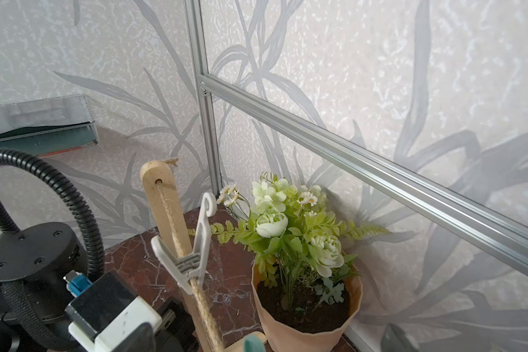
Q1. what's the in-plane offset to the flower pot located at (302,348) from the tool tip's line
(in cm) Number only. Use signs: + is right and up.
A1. 6.0, -32.9

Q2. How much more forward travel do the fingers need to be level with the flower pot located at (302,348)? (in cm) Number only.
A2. 20.8

